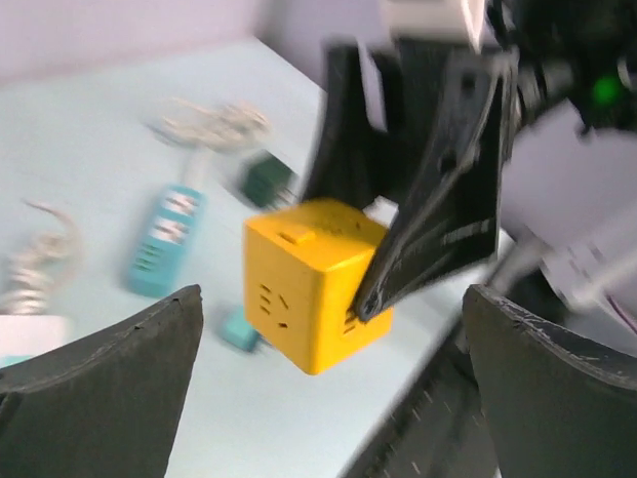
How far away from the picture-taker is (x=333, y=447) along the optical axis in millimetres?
473

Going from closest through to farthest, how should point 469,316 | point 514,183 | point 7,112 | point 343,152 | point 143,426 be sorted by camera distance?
point 143,426
point 469,316
point 343,152
point 7,112
point 514,183

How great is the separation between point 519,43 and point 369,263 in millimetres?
154

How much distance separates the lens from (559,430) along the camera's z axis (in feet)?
0.272

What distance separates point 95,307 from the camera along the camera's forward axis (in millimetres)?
485

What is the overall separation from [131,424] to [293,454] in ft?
1.310

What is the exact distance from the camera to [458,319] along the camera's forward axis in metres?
0.655

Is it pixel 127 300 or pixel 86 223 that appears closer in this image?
pixel 127 300

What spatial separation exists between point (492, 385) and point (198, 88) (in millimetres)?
790

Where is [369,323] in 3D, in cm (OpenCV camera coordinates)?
(2.5, 4.1, 21.1)

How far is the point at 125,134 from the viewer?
66.4 cm

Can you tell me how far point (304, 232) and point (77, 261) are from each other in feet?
1.354

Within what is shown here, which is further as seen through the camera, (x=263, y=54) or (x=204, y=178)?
(x=263, y=54)

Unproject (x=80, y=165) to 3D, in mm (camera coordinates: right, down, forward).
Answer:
(-318, -98, 601)

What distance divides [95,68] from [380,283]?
2.406 feet

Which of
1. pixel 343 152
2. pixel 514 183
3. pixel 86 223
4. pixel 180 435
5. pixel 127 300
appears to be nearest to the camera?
pixel 343 152

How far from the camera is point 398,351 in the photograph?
58.2cm

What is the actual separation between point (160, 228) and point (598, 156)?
0.706m

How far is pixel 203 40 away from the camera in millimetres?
898

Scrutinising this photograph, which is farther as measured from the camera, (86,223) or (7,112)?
(7,112)

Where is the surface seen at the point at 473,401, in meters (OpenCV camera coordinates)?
(0.201, 0.211, 0.562)

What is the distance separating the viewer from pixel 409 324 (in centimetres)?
61.8

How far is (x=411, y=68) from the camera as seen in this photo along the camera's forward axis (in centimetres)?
21.1
